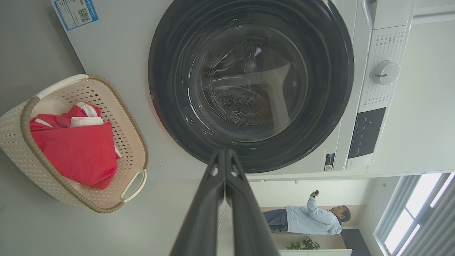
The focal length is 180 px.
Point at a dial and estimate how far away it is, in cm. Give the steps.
Position in the image: (386, 72)
Endpoints: (381, 84), (390, 61)
Span in pixels = √((390 - 381)² + (84 - 61)²) = 25 px
Physical span ≈ 4.2 cm
Distance = focal length · physical span / span in pixels = 180 · 4.2 / 25 = 30.2 cm
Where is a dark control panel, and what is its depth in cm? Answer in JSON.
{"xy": [366, 132], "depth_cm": 37.9}
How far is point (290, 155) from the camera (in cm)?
39.8
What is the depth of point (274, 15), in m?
0.285
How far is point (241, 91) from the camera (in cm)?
38.1
